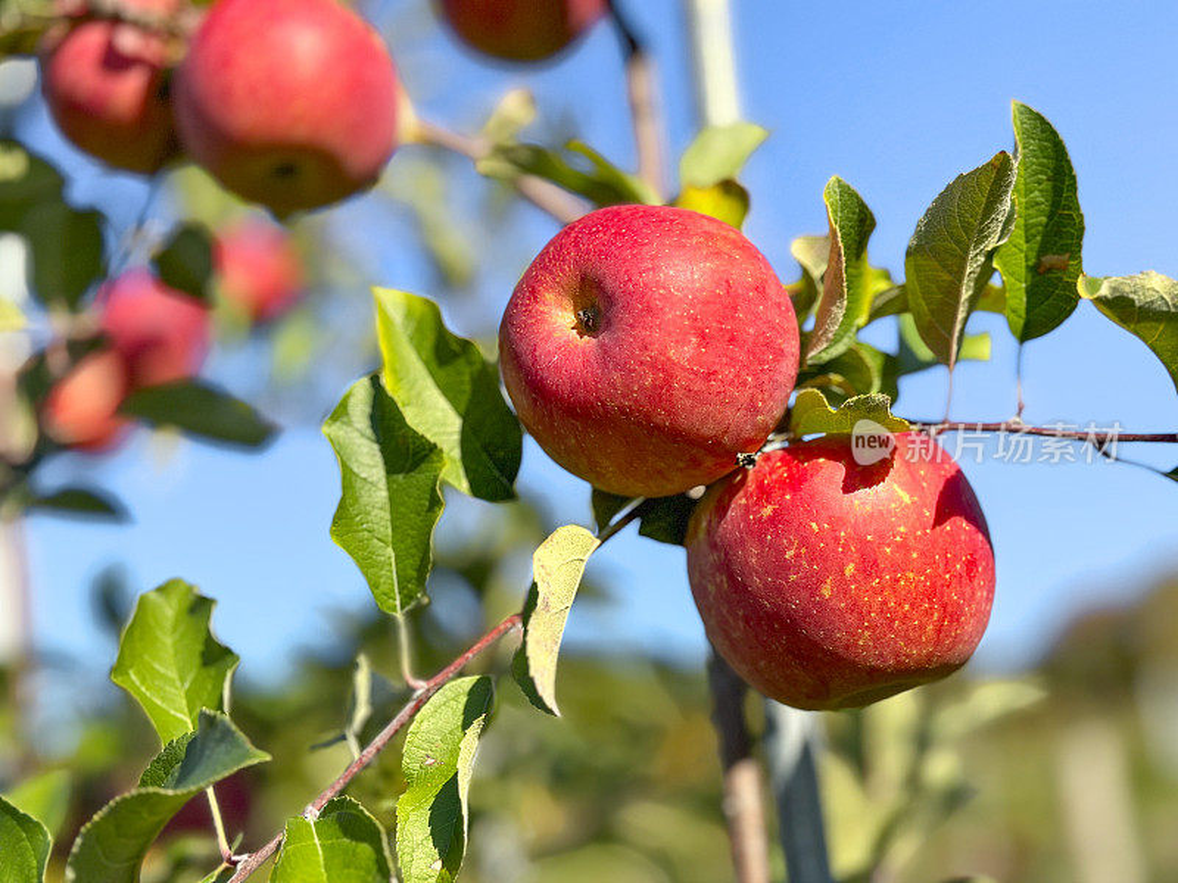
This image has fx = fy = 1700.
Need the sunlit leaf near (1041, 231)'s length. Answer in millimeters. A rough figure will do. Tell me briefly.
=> The estimated length of the sunlit leaf near (1041, 231) is 58 mm.
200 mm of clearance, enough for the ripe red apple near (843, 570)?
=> yep
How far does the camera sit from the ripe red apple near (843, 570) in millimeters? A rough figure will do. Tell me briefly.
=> The ripe red apple near (843, 570) has a depth from the camera of 436 mm.
